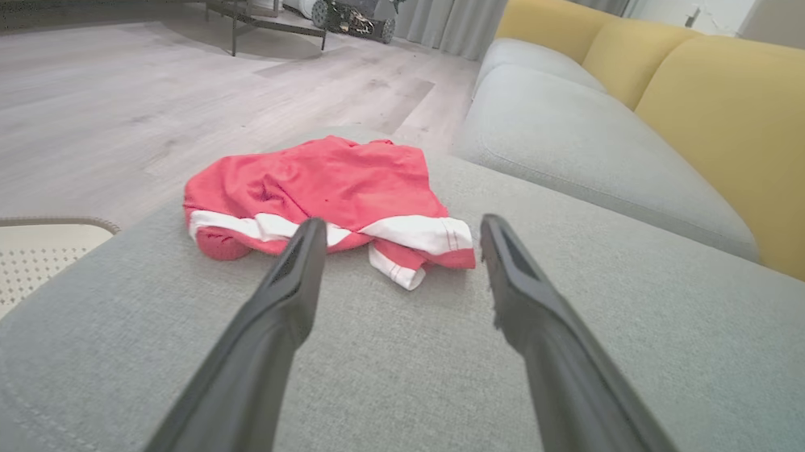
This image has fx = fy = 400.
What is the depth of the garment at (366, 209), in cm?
31.1
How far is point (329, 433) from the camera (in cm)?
20.4
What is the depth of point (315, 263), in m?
0.093
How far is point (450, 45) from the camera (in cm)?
371.0
